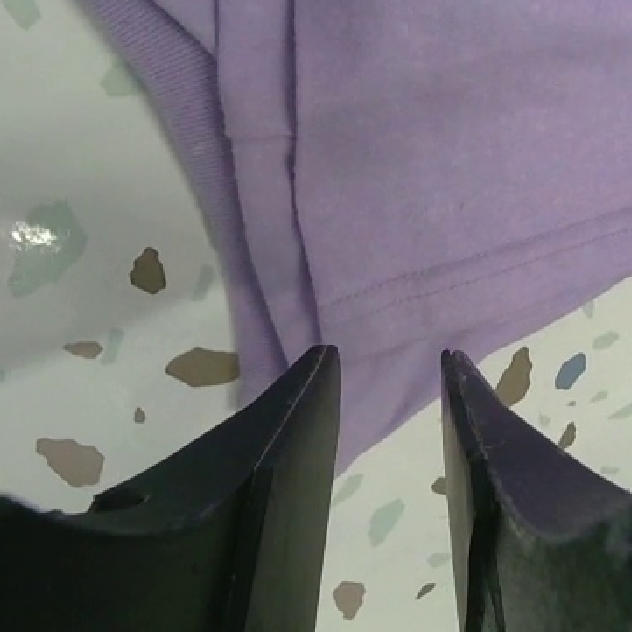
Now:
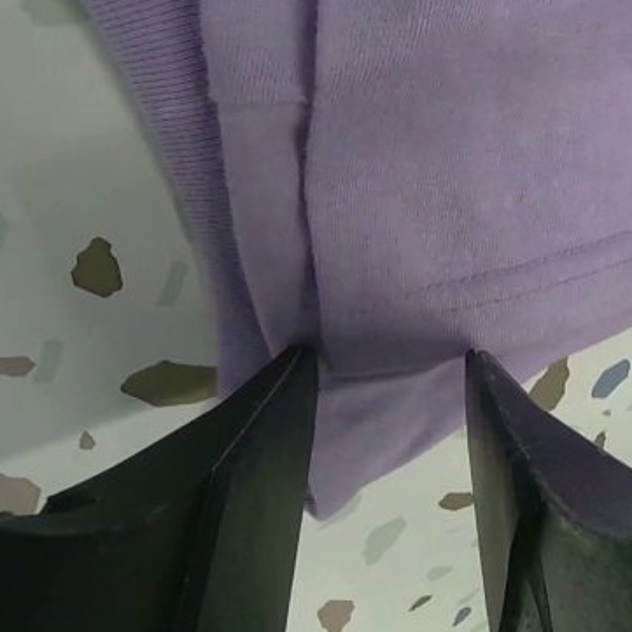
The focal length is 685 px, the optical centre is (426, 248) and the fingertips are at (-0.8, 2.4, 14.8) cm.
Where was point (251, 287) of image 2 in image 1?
[262, 285]
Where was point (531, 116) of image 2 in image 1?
[460, 142]
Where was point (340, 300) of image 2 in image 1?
[330, 292]
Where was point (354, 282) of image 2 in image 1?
[339, 277]
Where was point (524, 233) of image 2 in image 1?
[467, 233]
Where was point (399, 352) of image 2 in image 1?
[380, 335]
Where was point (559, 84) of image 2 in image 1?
[478, 118]
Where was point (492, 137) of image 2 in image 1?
[433, 159]
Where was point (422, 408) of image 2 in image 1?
[402, 383]
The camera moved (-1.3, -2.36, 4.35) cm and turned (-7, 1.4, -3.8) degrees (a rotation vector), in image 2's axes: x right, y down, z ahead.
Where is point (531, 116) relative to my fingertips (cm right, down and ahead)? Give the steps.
In image 1: (460, 142)
Lens distortion: small
Corrected for the turn = (460, 142) rotated by (7, -1.4, 3.8) degrees = (454, 56)
Shift in x = 454 - 531 = -77 px
Pixels from centre = 454 - 426 = 28 px
Depth = (focal length * move right - pixels from centre * move ahead) / shift = (685 * (-1.3) - 28 * 4.35) / (-77) = (-890.5 - 121.8) / (-77) = -1012.3 / (-77) = 13.1 cm
Right of the camera = (x - centre x) * depth / focal length = (531 - 426) * 13.1 / 685 = 2.0 cm
Down from the camera = (y - centre y) * depth / focal length = (116 - 248) * 13.1 / 685 = -2.5 cm
From the fingertips = (right, down, depth) - fingertips = (2.0, -2.5, 13.1) - (-0.8, 2.4, 14.8) = (2.8, -4.9, -1.7) cm
Between the fingers? no
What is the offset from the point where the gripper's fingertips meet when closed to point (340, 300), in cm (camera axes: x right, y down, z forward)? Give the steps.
In image 1: (330, 292)
Lens distortion: small
Corrected for the turn = (330, 292) rotated by (7, -1.4, 3.8) degrees = (313, 201)
Shift in y = 201 - 300 = -99 px
Pixels from centre = 201 - 248 = -47 px
Depth = (focal length * move down - pixels from centre * move ahead) / shift = (685 * (-2.36) - (-47) * 4.35) / (-99) = (-1616.6 - (-204.45)) / (-99) = -1412.15 / (-99) = 14.3 cm
Right of the camera = (x - centre x) * depth / focal length = (340 - 426) * 14.3 / 685 = -1.8 cm
Down from the camera = (y - centre y) * depth / focal length = (300 - 248) * 14.3 / 685 = 1.1 cm
From the fingertips = (right, down, depth) - fingertips = (-1.8, 1.1, 14.3) - (-0.8, 2.4, 14.8) = (-1.0, -1.3, -0.5) cm
Between the fingers? maybe
